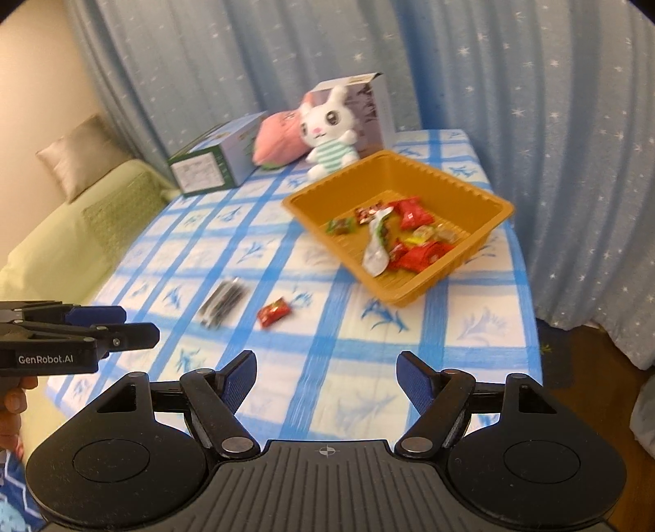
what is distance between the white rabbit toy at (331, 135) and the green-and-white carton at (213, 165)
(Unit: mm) approx. 325 millimetres
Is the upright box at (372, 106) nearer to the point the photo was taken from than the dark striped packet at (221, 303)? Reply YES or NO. NO
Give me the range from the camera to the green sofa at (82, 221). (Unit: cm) approx. 112.4 centimetres
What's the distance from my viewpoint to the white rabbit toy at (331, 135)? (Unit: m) approx. 0.549 metres
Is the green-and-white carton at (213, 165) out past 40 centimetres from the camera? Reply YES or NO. YES
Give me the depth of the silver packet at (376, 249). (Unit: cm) approx. 39.0 centimetres
